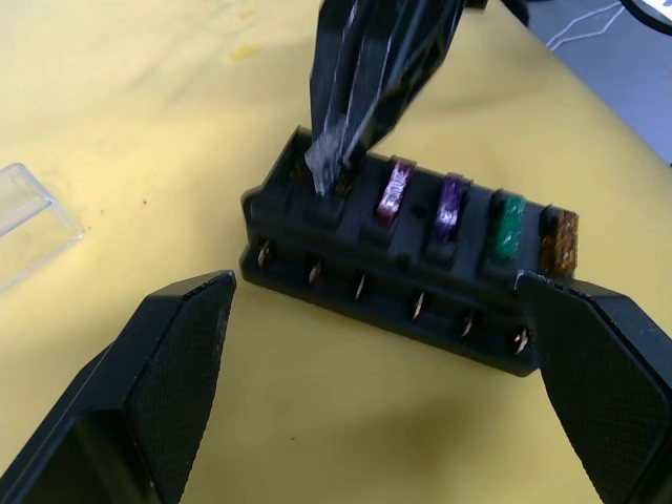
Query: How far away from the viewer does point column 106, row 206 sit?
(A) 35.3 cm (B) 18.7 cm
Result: B
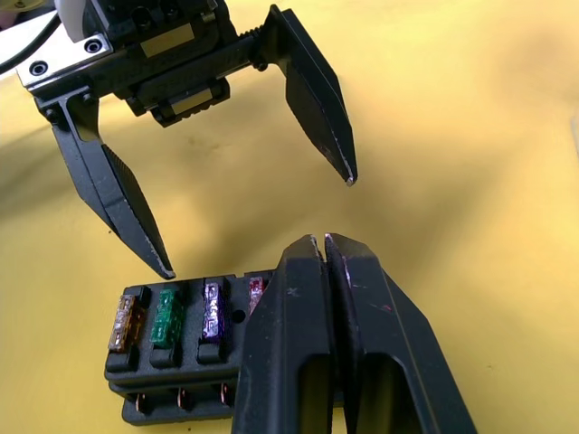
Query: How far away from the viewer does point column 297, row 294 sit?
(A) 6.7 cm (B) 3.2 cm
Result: A
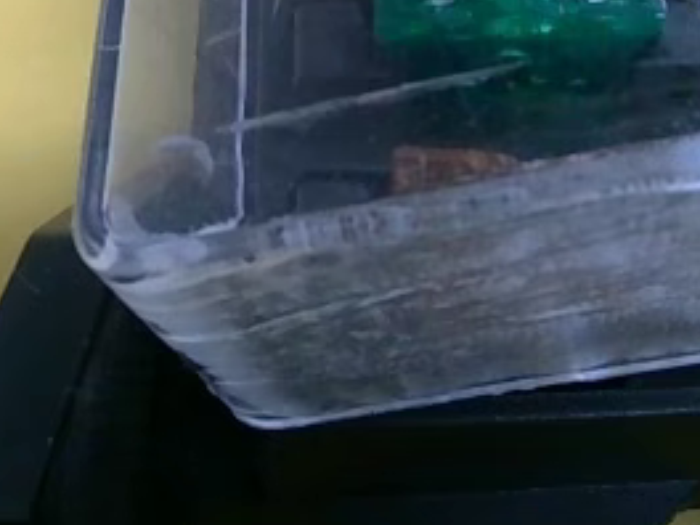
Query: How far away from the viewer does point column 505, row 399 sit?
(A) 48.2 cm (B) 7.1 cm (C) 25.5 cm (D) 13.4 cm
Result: B
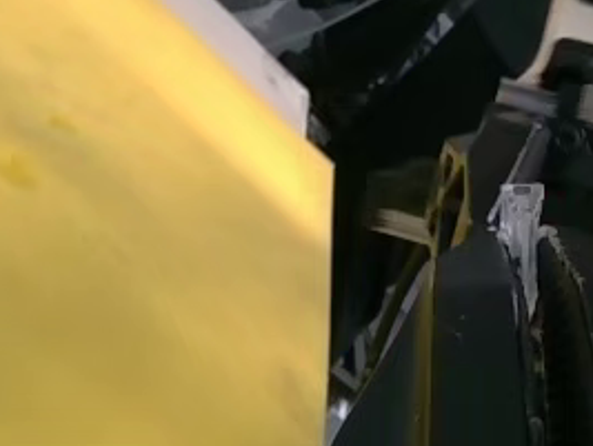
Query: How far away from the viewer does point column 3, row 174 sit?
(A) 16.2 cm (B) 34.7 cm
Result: B
